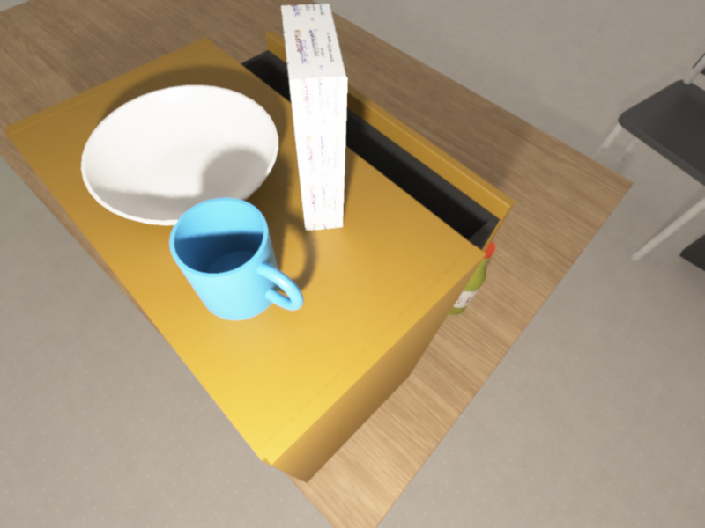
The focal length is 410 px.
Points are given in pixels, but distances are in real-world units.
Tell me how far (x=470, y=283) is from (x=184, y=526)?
1.100m

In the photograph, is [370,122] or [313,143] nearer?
[313,143]

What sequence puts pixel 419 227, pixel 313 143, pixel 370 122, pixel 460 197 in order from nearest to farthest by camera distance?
pixel 313 143
pixel 419 227
pixel 460 197
pixel 370 122

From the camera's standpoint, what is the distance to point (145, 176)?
0.428 meters

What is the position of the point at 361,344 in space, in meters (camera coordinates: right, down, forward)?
(0.008, 0.070, 0.351)

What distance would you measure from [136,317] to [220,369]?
1349 mm

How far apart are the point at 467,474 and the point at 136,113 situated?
1320mm

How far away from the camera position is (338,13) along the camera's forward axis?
8.315 ft

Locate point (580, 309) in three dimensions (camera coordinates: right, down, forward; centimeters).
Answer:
(88.7, 17.7, 158.2)

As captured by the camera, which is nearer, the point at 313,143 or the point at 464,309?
the point at 313,143

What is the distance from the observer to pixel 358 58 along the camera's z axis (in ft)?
4.303

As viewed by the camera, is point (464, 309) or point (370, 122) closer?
point (370, 122)

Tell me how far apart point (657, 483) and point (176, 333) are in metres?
1.592

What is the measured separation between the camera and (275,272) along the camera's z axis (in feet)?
0.991

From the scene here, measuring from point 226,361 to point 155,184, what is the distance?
0.691 feet

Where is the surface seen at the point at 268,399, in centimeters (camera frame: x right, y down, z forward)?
(-6.7, 10.8, 32.5)

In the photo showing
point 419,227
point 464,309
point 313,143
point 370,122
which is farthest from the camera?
point 464,309

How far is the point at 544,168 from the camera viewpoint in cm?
110.3

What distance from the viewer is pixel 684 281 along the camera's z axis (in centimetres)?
166.5

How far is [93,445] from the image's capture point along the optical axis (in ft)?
4.186

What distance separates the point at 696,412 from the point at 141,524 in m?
1.831

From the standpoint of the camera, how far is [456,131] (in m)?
1.161

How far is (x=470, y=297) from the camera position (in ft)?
2.624
